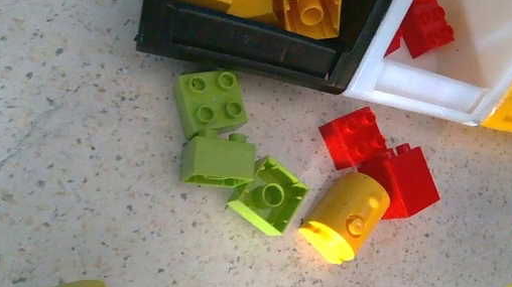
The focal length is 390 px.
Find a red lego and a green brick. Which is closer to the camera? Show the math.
Red lego: pixel (354, 139), depth ~ 24.9 cm
Green brick: pixel (269, 199), depth ~ 21.8 cm
Depths: 21.8 < 24.9
Closer to the camera: green brick
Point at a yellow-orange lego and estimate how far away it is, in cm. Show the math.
Position in the image: (339, 225)
Endpoints: (320, 252), (371, 178)
Apparent size = sqrt((371 - 320)**2 + (252 - 178)**2) = 90 px
True size ~ 5.4 cm
Depth = focal length * true size / apparent size = 390 * 5.4 / 90 = 23.4 cm
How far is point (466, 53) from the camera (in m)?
0.30
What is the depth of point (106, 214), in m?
0.19
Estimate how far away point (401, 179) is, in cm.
24.4
